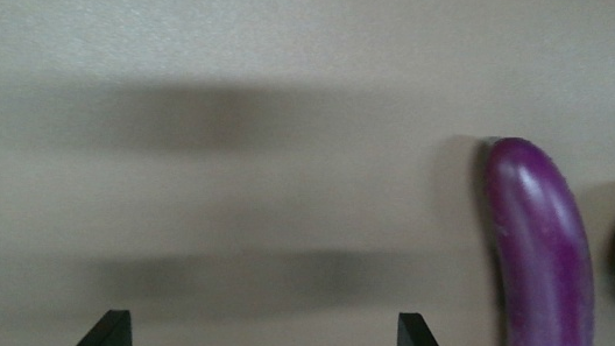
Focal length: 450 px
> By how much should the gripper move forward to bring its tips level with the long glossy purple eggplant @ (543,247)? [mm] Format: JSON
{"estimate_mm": 37}
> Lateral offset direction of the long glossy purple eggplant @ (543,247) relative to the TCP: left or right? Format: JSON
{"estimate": "right"}
